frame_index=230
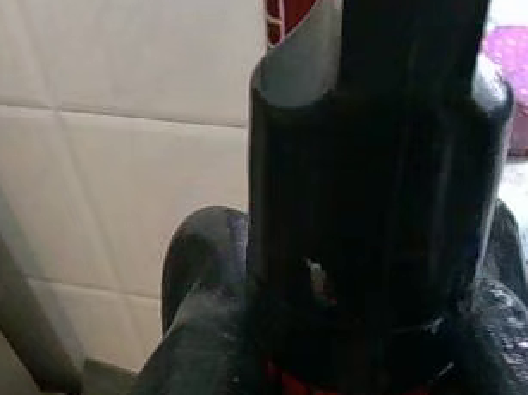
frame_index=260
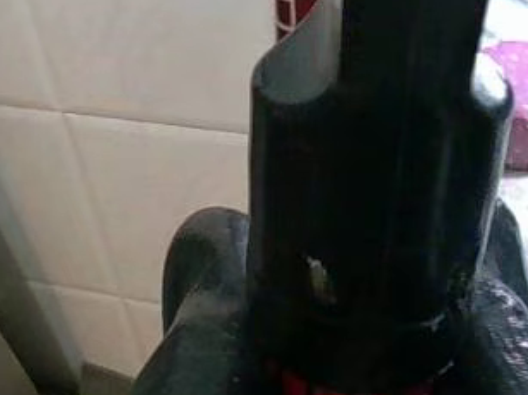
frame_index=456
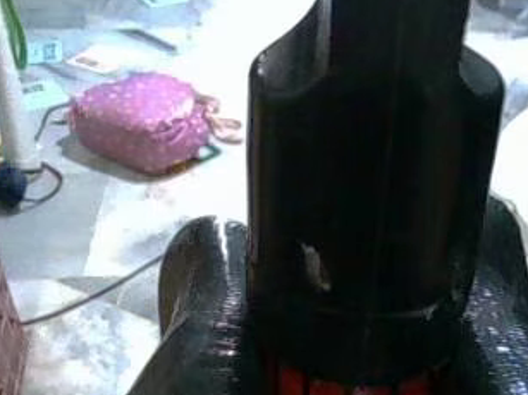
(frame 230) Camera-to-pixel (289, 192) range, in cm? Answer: Roughly 6.5cm.
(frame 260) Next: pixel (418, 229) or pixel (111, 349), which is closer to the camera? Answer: I'd say pixel (418, 229).
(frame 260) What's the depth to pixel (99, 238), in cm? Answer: 66.3cm.
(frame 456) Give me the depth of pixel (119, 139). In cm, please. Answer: Around 142.3cm.
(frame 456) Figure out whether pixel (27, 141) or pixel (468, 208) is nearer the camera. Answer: Pixel (468, 208) is closer.
